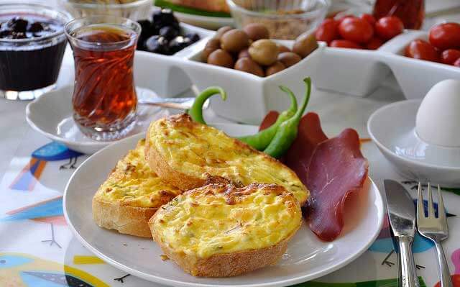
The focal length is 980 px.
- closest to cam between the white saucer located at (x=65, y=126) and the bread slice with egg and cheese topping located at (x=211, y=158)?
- the bread slice with egg and cheese topping
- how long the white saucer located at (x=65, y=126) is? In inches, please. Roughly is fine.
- 4 inches
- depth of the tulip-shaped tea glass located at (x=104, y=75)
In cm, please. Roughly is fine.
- 75 centimeters
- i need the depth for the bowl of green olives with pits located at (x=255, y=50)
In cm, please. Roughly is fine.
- 79 centimeters
